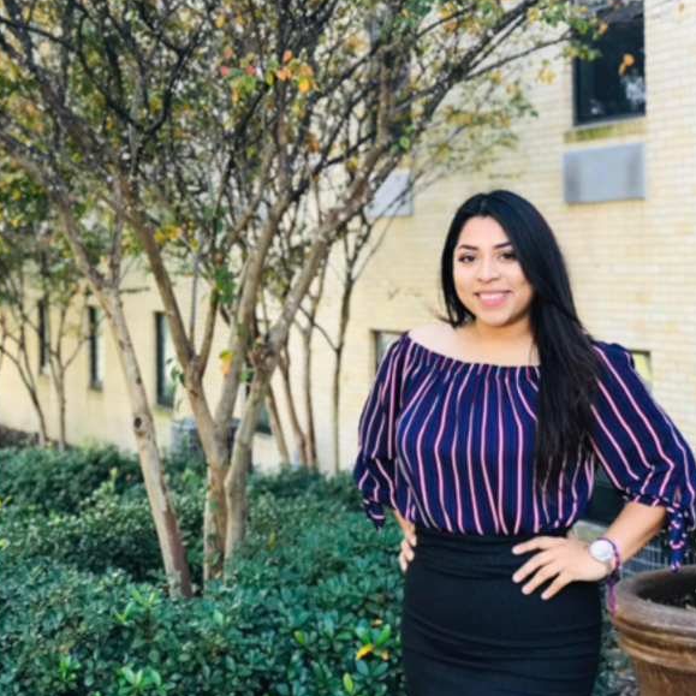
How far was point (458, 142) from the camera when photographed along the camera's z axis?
34.2 feet

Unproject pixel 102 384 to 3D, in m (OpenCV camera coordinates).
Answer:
(-4.35, 0.64, 18.67)

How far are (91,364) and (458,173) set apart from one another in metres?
10.5

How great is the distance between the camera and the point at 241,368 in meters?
6.10

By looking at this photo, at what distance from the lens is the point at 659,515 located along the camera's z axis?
8.93 feet

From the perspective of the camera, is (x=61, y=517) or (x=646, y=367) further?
(x=646, y=367)

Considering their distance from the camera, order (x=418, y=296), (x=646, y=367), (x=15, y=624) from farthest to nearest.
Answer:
(x=418, y=296)
(x=646, y=367)
(x=15, y=624)

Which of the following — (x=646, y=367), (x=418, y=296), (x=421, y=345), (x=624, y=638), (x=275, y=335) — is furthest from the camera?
(x=418, y=296)

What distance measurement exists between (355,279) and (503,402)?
779 centimetres

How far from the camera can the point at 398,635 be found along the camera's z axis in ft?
14.5

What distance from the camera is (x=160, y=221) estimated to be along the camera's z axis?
327 inches

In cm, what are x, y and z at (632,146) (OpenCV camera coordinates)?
(231, -164, 853)

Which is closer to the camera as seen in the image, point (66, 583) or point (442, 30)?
point (66, 583)

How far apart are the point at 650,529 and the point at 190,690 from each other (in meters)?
2.21

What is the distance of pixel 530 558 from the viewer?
268cm

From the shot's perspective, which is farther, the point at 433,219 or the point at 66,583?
the point at 433,219

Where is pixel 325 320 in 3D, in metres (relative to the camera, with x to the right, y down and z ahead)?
(-0.27, -0.33, 12.50)

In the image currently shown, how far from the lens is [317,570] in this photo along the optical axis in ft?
17.3

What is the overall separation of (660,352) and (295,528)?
3.58 metres

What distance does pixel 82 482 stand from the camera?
9781 millimetres

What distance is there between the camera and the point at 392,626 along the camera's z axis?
14.7 ft

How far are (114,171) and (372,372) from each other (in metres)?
6.32

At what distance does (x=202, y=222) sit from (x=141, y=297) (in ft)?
34.0
